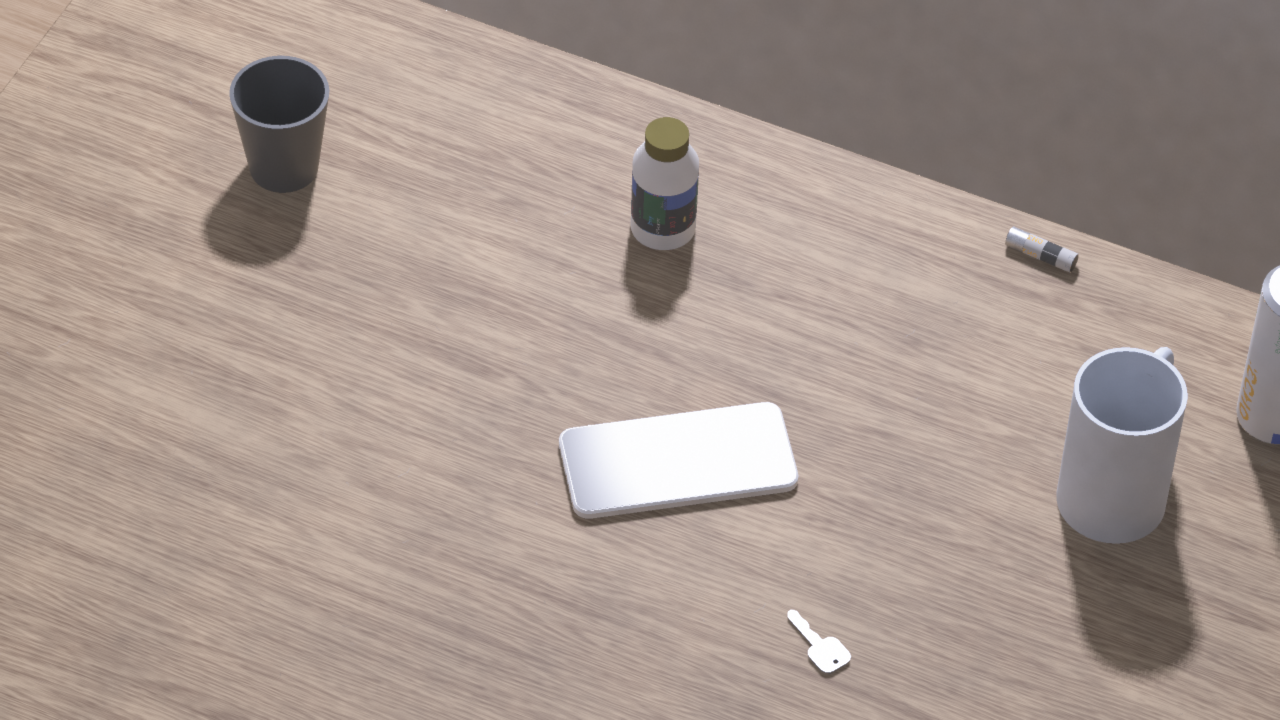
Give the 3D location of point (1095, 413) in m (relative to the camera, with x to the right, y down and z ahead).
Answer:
(0.299, 0.035, 2.742)

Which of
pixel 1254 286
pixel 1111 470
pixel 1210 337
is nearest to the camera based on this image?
pixel 1111 470

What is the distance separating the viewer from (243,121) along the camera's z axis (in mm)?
2862

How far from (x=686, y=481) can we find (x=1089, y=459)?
26.7 centimetres

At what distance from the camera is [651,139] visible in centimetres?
283.1

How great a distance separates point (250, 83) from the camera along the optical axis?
289.6 centimetres

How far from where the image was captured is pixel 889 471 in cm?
277.4

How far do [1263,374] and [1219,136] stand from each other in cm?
59.3

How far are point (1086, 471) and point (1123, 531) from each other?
5.9 centimetres

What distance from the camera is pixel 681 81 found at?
3537mm

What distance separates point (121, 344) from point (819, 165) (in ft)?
1.666

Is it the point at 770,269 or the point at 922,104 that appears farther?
the point at 922,104

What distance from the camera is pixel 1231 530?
9.023 ft

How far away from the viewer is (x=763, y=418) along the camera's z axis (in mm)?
2790

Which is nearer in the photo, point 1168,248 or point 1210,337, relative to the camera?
point 1210,337

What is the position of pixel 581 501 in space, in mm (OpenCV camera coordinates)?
(-38, 93, 2742)

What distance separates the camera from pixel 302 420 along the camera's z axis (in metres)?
2.790
